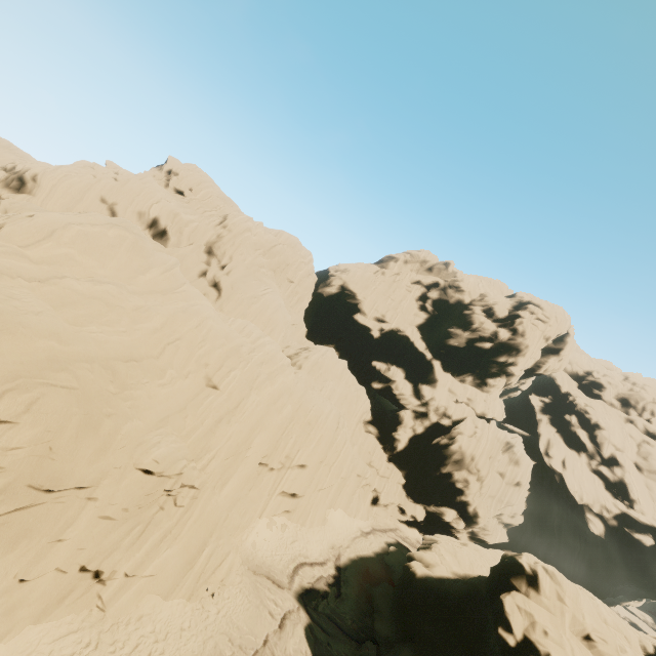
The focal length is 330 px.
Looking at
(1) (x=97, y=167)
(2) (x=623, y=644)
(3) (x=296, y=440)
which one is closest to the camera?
(2) (x=623, y=644)

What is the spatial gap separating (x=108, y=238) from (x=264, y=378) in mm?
14406

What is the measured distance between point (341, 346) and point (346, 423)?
16.7m

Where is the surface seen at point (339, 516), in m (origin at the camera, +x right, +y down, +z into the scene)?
(1.24, 19.75, 34.44)

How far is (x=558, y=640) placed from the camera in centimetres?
1644

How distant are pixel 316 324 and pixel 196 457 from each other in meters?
37.6

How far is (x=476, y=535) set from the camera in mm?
45156

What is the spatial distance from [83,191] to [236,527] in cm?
3521

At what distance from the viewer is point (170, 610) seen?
17.0m

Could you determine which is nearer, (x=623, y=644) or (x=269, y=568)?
(x=623, y=644)

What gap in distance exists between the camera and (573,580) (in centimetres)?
4381

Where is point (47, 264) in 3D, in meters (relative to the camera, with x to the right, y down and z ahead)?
(-14.45, -3.25, 16.91)

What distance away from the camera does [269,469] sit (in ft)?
93.8

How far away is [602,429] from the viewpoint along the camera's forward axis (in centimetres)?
5344

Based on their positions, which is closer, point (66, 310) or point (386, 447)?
point (66, 310)

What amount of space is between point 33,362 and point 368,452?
37.7 meters

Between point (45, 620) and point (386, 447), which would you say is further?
point (386, 447)

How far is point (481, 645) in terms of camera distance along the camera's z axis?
1939 centimetres

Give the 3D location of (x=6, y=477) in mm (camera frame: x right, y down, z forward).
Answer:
(-11986, 5563, 12234)

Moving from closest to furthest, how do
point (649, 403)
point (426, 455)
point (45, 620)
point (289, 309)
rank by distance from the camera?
point (45, 620), point (426, 455), point (289, 309), point (649, 403)

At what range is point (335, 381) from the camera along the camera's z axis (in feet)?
140

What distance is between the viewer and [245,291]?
3681 centimetres

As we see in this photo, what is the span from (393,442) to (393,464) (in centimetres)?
280
